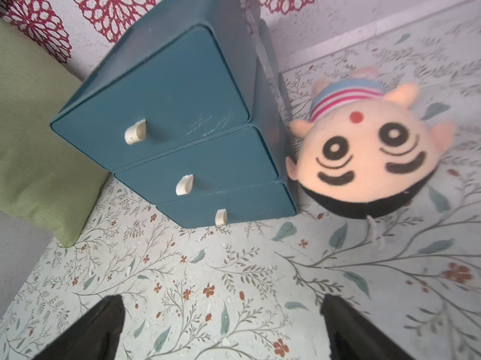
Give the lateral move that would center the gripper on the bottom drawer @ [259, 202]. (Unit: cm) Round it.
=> 4 cm right
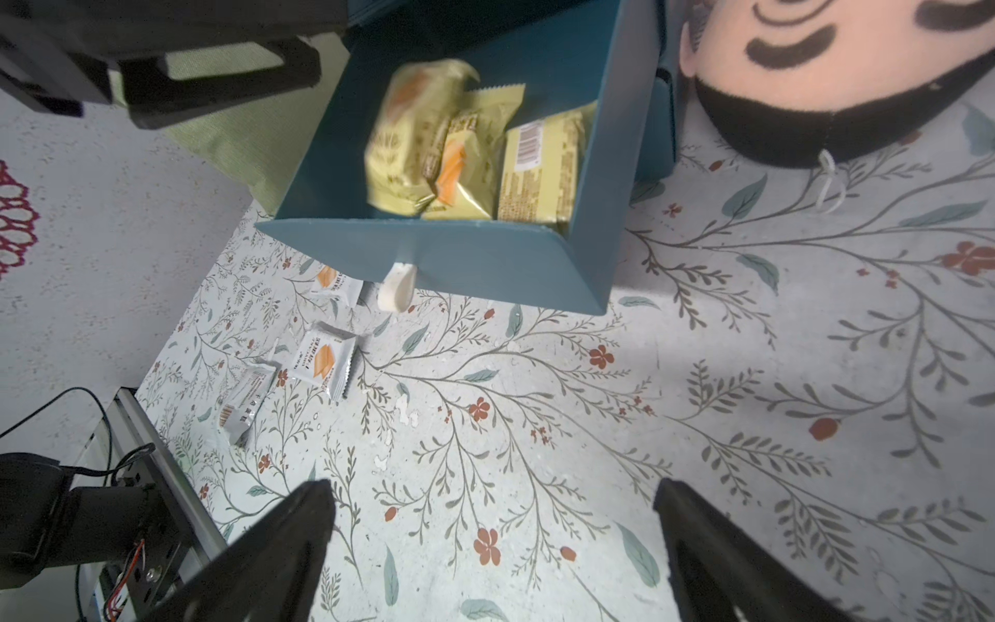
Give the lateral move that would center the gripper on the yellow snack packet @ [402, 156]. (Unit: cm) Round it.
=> 5 cm left
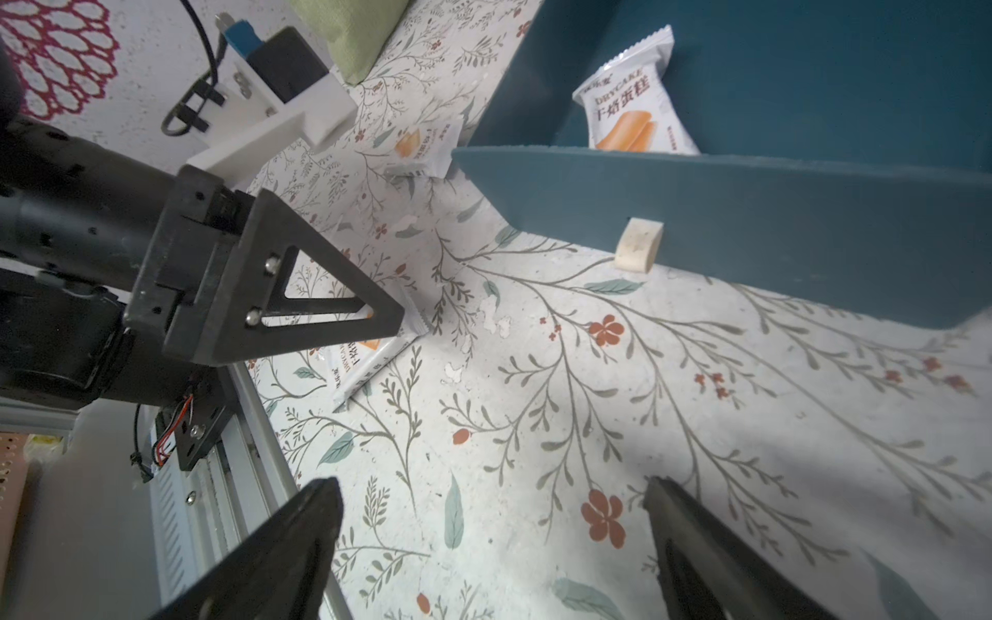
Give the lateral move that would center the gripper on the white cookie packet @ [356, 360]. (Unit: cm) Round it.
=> 9 cm left
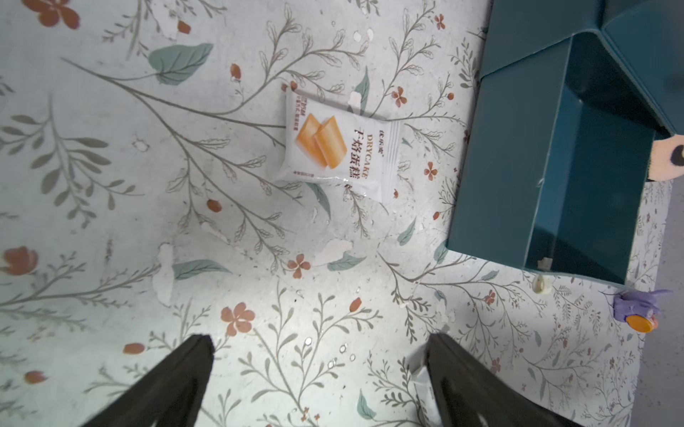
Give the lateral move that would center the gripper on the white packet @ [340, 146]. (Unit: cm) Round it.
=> 1 cm right
